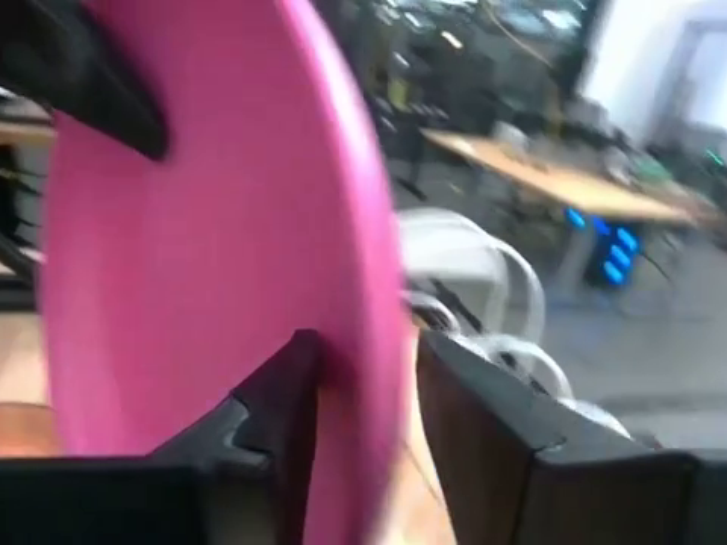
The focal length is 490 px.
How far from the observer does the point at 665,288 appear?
323.9 cm

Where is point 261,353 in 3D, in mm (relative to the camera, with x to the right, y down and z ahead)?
(-27, 22, 131)

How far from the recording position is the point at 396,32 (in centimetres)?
419.3

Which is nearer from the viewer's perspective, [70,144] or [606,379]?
[70,144]

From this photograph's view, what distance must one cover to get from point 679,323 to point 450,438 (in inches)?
139.00

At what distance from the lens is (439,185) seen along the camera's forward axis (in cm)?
437.4

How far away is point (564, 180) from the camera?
2.950 m

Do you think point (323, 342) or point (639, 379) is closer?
point (323, 342)

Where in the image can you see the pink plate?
(355,356)

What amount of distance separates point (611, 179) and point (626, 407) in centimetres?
166.9

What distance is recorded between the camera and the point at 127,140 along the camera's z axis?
16.2 centimetres

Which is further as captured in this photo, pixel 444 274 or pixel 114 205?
pixel 444 274

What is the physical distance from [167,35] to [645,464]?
16.2cm

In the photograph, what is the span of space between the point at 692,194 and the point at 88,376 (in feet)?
11.993

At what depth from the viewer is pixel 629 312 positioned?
307.5 cm

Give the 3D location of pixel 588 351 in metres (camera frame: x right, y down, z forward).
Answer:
(1.120, 0.397, 2.524)

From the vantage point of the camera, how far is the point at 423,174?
4.422m

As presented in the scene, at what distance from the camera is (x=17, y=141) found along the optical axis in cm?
165.8
